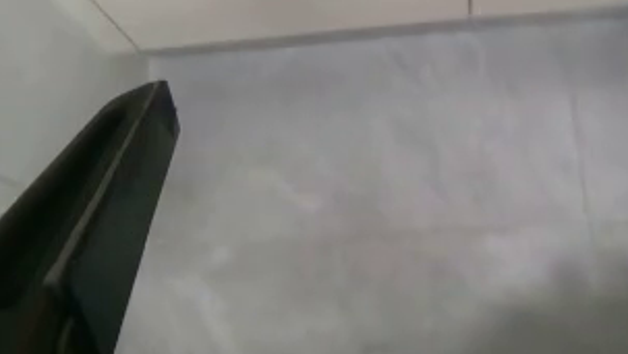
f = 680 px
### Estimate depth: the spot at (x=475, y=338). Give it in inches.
29.4 in.

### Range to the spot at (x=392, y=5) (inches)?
Looks like 28.9 in.

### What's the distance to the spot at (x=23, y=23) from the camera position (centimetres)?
Roughly 67.1 cm.

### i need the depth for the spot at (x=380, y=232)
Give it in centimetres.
Roughly 81.3 cm from the viewpoint.

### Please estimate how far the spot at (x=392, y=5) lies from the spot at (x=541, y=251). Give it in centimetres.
Close to 32.9 cm.

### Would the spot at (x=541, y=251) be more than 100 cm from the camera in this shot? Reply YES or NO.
NO

